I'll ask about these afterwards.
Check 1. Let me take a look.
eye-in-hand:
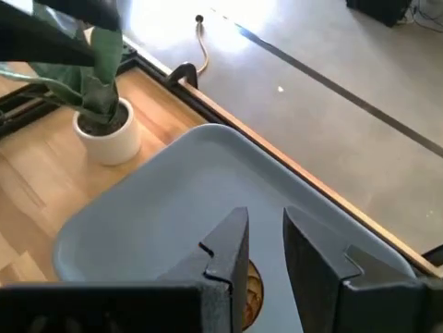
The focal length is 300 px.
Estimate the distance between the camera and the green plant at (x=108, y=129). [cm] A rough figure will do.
49 cm
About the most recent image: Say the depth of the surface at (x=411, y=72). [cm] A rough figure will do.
206 cm
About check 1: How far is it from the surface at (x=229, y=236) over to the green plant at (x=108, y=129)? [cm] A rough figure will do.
46 cm
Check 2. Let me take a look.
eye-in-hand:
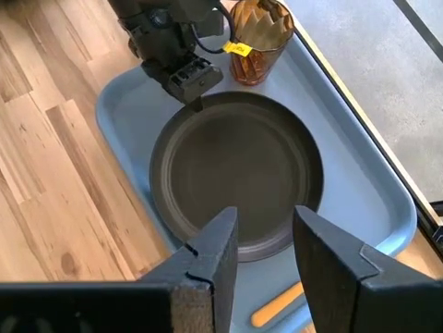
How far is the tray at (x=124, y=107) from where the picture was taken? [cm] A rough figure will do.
47 cm
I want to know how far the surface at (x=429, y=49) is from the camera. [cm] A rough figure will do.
159 cm
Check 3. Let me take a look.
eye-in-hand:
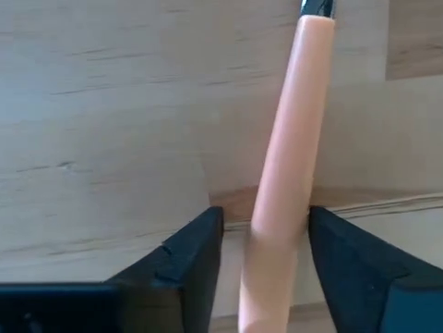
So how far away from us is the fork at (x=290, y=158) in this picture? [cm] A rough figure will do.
9 cm
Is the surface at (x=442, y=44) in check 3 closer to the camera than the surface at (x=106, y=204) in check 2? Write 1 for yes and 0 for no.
1
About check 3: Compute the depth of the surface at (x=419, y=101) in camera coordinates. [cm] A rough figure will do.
9 cm
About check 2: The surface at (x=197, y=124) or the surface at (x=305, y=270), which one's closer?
the surface at (x=305, y=270)
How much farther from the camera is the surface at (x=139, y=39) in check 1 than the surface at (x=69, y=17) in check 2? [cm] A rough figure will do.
168 cm
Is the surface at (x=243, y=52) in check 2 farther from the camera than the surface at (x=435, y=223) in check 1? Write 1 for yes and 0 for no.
0
